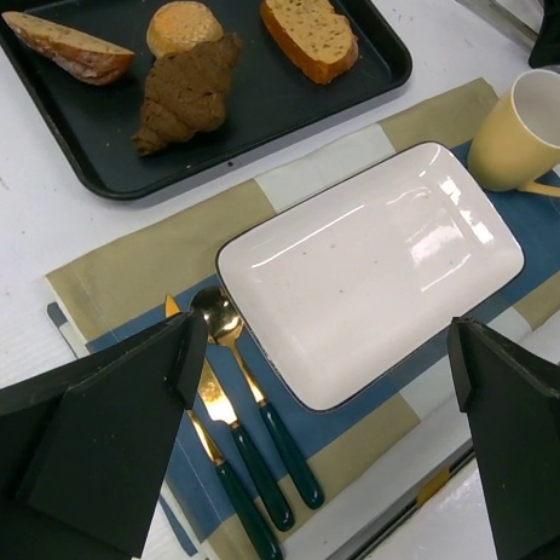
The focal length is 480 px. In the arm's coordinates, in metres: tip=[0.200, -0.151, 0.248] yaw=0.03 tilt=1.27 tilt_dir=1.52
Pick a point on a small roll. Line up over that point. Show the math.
Small roll: at (180, 24)
Where the gripper would land: (261, 404)
Offset right in the picture ≈ -0.097 m
Offset up in the picture ≈ 0.317 m
Picture right, in the arm's axes = (cos(yaw), sin(yaw)) = (cos(0.03), sin(0.03)) = (1.000, 0.030)
Picture up, in the arm's axes = (-sin(yaw), cos(yaw)) = (-0.030, 1.000)
Move = offset right * picture right + offset up * picture up = -0.097 * (1.000, 0.030) + 0.317 * (-0.030, 1.000) = (-0.107, 0.314) m
New position = tip + move = (0.200, -0.151) + (-0.107, 0.314) = (0.093, 0.163) m
Distance to move = sqrt((-0.107)^2 + 0.314^2) = 0.332 m
Lined up to begin with (within 0.02 m)? 0.332 >= 0.02, so no
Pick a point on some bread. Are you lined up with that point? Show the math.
Bread: at (315, 36)
Where the gripper would land: (261, 404)
Offset right in the picture ≈ 0.026 m
Offset up in the picture ≈ 0.351 m
Picture right, in the arm's axes = (cos(yaw), sin(yaw)) = (cos(0.03), sin(0.03)) = (1.000, 0.030)
Picture up, in the arm's axes = (-sin(yaw), cos(yaw)) = (-0.030, 1.000)
Move = offset right * picture right + offset up * picture up = 0.026 * (1.000, 0.030) + 0.351 * (-0.030, 1.000) = (0.015, 0.352) m
New position = tip + move = (0.200, -0.151) + (0.015, 0.352) = (0.215, 0.201) m
Distance to move = sqrt(0.015^2 + 0.352^2) = 0.352 m
Lined up (within 0.02 m)? 0.352 >= 0.02, so no
